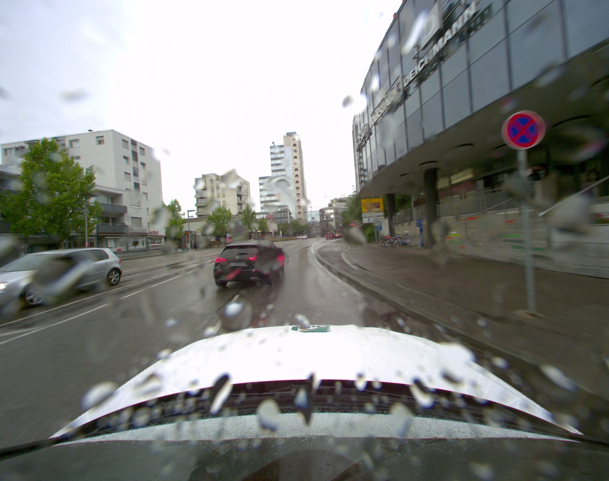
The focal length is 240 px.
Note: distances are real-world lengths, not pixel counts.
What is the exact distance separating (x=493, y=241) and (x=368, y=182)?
9.59m

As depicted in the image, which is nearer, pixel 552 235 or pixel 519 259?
pixel 552 235

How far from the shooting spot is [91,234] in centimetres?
2402

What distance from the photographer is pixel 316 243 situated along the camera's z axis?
3957cm

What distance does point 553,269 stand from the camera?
5.86 metres

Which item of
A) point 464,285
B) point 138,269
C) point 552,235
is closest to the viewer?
point 464,285

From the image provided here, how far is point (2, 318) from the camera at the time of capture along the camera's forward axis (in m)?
5.83

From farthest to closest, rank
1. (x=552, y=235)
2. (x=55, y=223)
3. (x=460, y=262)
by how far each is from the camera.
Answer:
1. (x=55, y=223)
2. (x=460, y=262)
3. (x=552, y=235)

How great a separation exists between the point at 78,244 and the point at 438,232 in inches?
1561

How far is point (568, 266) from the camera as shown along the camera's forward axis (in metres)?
5.52

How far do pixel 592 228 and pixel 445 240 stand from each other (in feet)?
29.3

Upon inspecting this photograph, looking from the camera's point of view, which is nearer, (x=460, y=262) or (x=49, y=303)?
(x=49, y=303)

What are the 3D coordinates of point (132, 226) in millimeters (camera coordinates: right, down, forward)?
(-25200, -2057, 35062)

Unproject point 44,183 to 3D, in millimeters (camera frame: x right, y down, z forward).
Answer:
(-20667, -4503, 18976)

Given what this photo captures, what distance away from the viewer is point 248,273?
21.4ft

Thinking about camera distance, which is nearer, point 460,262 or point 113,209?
point 460,262

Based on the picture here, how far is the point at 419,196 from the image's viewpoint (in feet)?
71.8

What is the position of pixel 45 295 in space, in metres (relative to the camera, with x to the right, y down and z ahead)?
(-7.23, 1.52, 6.75)

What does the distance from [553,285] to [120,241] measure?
4225 centimetres

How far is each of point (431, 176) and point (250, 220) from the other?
56025 mm

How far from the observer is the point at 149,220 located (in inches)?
1766

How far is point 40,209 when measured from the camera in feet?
62.9

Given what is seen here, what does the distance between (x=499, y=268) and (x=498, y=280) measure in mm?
1429
